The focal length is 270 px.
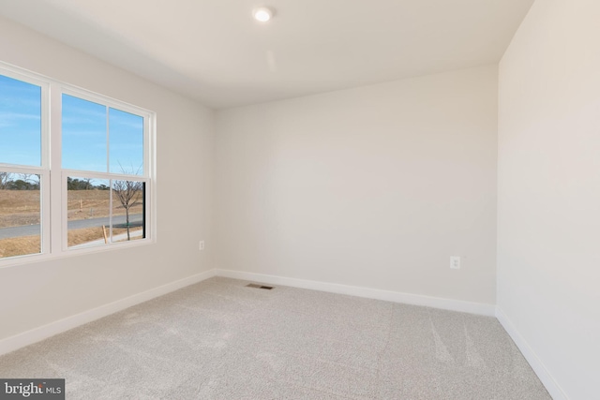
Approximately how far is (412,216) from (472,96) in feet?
4.24

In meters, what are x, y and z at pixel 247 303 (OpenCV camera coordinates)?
(-0.56, 1.10, 2.86)

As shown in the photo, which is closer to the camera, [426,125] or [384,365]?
[384,365]

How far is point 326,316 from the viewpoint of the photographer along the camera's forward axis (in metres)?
2.55

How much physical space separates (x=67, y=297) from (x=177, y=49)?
2.31m

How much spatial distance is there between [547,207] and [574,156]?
0.37 m

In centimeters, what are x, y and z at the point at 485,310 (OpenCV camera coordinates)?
(177, 106, 256)

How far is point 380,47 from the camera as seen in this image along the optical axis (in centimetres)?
225

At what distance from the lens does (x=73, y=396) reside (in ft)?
4.88

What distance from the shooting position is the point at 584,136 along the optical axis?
1.28 m

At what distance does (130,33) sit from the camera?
209 centimetres

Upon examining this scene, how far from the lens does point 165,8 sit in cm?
182

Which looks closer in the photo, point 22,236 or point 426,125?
point 22,236

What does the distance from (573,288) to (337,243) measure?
2065 mm

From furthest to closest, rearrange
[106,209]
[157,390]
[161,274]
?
[161,274]
[106,209]
[157,390]

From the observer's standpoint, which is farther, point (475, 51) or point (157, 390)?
point (475, 51)

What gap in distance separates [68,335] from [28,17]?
2.40 m

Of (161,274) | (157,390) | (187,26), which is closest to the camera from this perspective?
(157,390)

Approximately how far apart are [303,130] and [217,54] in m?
1.31

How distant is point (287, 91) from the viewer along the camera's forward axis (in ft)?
10.5

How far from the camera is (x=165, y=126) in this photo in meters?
3.15

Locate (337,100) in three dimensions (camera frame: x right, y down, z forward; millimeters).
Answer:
(439, -1178, 3178)

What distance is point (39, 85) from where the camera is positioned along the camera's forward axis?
7.06 feet
